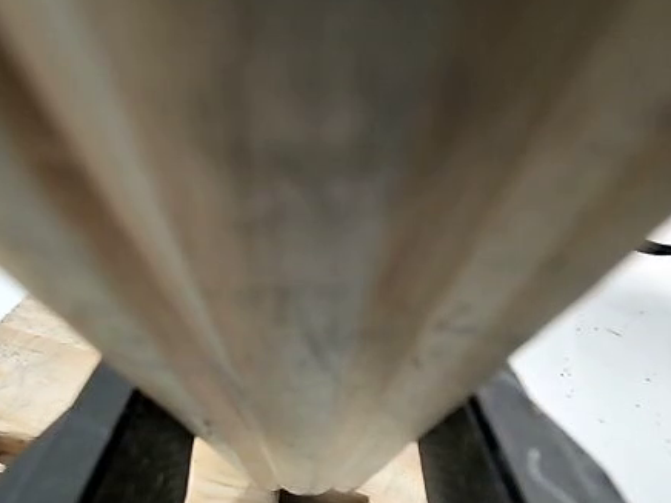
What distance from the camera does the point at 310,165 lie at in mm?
37

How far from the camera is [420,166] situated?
38 mm

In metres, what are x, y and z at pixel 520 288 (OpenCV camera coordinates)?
(0.018, 0.004, 0.048)

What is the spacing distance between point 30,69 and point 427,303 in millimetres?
40

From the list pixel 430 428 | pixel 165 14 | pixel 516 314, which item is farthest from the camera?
pixel 430 428

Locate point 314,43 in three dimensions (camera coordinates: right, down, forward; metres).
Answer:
(-0.001, -0.014, 0.032)

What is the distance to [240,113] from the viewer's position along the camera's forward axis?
0.03 meters

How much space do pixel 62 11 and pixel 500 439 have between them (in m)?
0.06

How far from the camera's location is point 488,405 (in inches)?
2.53

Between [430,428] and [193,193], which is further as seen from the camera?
[430,428]

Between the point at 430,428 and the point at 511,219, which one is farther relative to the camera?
the point at 430,428

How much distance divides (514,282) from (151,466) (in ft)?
0.18

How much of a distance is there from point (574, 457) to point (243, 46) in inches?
2.42

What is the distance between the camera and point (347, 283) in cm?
4.6

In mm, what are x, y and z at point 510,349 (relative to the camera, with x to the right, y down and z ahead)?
(21, 12, 57)

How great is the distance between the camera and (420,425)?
0.07m

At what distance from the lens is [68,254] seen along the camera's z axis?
0.04 meters

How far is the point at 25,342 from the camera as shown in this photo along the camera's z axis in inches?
6.82

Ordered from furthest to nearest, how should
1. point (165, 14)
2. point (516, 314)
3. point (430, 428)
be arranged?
point (430, 428)
point (516, 314)
point (165, 14)

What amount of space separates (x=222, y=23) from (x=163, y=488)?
0.218 ft

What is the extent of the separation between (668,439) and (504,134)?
12.32 inches

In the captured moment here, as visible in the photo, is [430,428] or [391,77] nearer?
[391,77]

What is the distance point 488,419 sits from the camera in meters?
0.06
